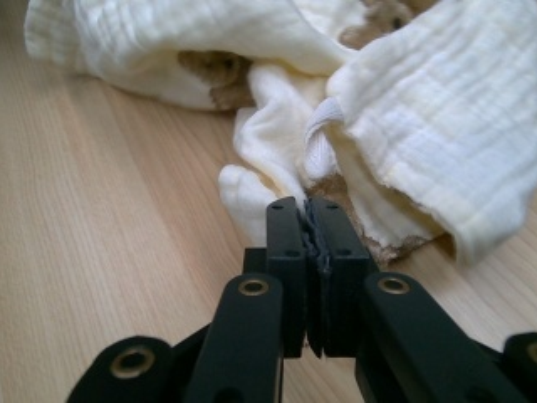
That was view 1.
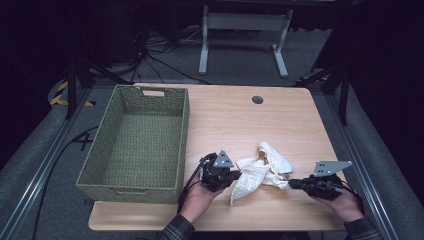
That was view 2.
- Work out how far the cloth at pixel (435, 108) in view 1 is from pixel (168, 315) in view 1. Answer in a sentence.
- It comes to 4.9 inches.
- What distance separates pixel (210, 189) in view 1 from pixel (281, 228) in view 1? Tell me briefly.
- About 3.6 inches, straight-line.
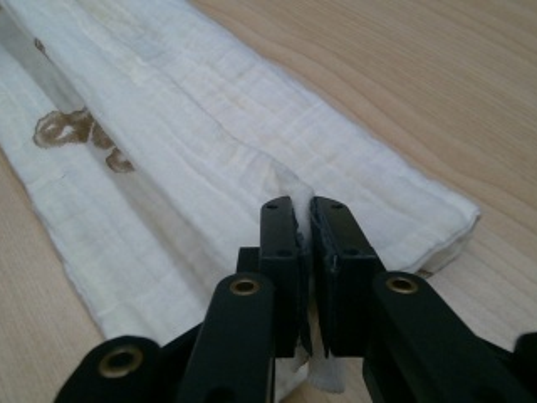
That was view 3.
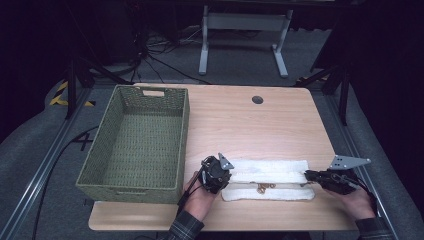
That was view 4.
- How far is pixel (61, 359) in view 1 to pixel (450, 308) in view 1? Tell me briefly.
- Around 5.9 inches.
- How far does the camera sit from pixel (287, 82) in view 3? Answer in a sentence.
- I'd say 7.3 inches.
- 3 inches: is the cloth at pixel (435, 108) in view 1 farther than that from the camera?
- Yes.
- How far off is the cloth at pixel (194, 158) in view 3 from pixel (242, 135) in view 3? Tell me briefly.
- 1.2 inches or so.
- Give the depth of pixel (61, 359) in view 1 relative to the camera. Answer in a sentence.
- Pixel (61, 359) in view 1 sits about 5.5 inches away.
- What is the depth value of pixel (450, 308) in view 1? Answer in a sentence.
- Its depth is about 5.3 inches.
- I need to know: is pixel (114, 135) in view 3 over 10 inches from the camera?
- No.
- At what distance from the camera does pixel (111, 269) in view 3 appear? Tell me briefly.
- About 5.7 inches from the camera.
